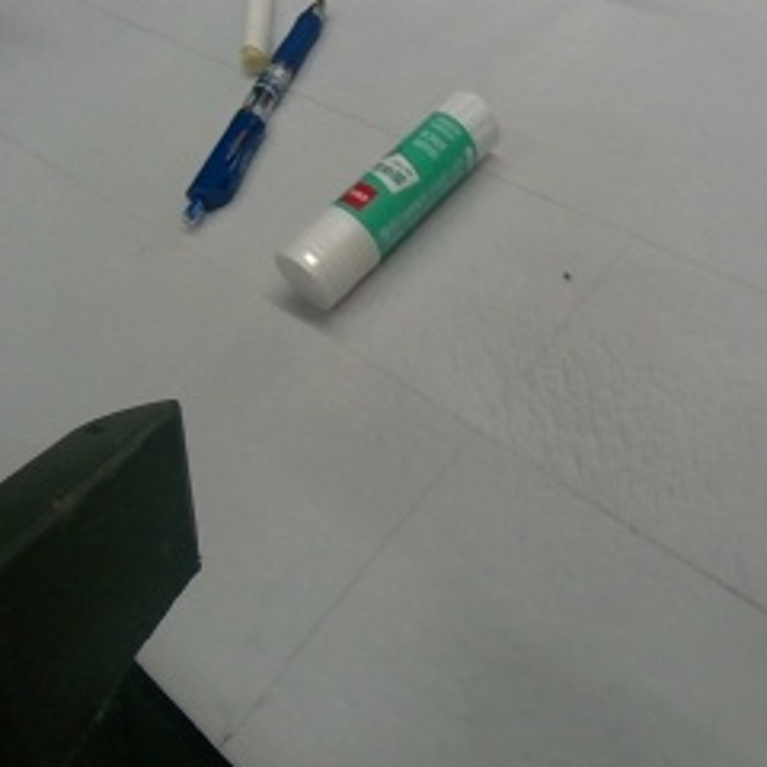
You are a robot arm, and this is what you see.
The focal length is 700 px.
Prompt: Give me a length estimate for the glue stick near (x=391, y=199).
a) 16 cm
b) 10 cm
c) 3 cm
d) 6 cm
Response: b

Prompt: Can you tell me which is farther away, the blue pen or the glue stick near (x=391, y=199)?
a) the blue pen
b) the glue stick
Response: a

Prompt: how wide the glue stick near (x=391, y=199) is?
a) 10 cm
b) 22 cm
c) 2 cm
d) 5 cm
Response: c

